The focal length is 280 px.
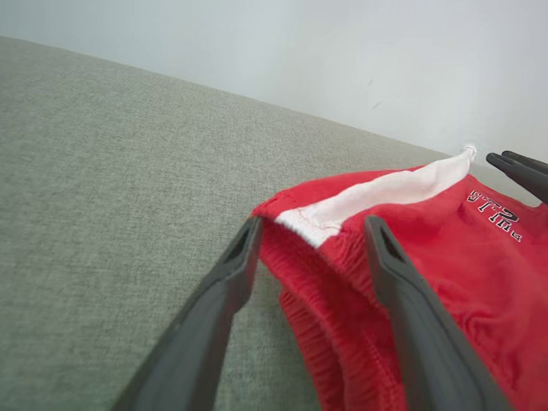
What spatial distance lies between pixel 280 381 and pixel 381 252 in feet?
0.211

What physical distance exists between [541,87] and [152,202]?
744 millimetres

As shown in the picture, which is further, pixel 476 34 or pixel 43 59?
pixel 476 34

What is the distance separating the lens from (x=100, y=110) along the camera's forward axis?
198mm

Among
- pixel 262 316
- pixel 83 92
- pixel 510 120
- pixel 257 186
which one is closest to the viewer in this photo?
pixel 262 316

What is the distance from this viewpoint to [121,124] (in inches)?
7.54

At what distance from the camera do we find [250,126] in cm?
24.8

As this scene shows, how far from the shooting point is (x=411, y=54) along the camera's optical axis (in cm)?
45.5

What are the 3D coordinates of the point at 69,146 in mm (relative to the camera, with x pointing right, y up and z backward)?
(-110, 32, -163)

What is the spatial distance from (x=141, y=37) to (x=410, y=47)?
0.413m

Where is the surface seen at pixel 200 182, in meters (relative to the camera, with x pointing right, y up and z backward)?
(-0.042, 0.013, -0.169)

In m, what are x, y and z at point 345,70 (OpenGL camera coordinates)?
(0.119, 0.227, -0.463)

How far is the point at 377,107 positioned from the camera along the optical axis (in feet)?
1.660

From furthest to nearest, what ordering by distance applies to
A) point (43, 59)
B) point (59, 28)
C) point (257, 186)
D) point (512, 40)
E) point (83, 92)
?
point (512, 40) → point (59, 28) → point (43, 59) → point (83, 92) → point (257, 186)

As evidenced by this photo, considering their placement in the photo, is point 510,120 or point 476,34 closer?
point 476,34

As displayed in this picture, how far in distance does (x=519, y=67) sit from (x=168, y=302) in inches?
27.46

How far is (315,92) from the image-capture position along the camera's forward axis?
0.480 m

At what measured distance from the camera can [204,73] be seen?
445 mm

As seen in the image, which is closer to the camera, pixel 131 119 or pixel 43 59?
pixel 131 119

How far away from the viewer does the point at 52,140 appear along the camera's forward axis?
0.163 m

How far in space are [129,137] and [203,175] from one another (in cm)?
5.2

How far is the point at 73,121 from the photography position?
0.182 metres

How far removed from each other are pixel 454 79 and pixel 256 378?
596 mm
